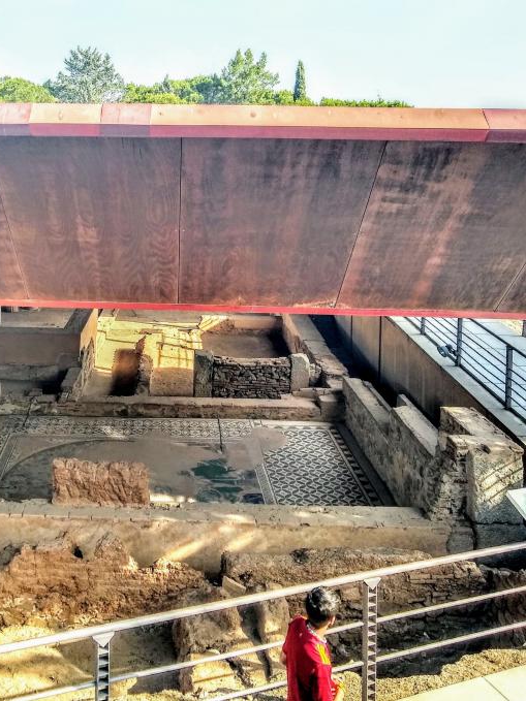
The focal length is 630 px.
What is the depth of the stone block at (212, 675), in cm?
378.7
